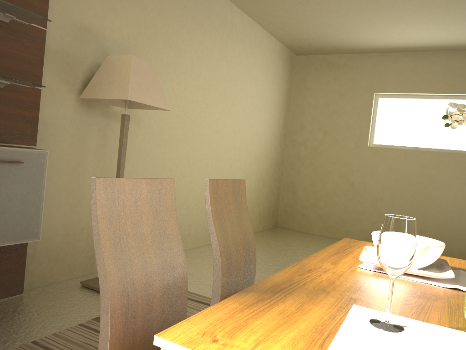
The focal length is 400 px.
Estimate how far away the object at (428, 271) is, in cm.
138.8
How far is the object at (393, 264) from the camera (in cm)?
84.3
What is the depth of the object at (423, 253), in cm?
138.7
